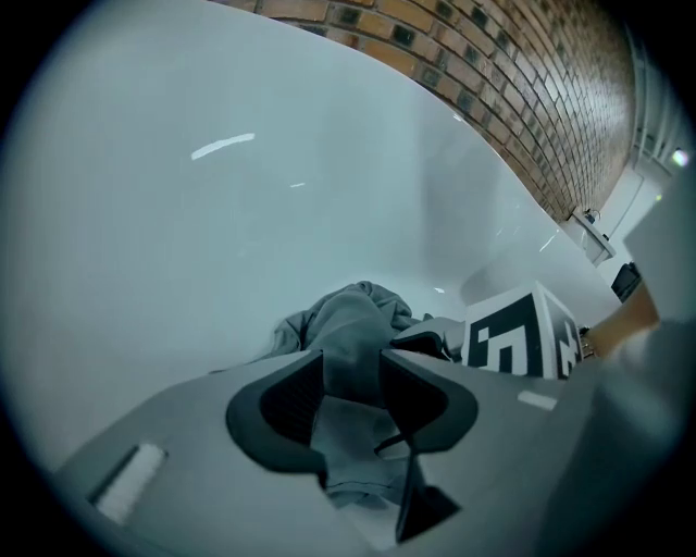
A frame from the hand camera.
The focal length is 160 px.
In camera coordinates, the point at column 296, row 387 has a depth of 74 millimeters.
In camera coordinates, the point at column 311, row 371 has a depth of 88 millimeters.
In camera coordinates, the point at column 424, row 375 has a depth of 65 millimeters.
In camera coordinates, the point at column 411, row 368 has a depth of 75 millimeters.
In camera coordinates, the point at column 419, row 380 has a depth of 66 millimeters.
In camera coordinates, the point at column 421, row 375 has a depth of 66 millimeters.
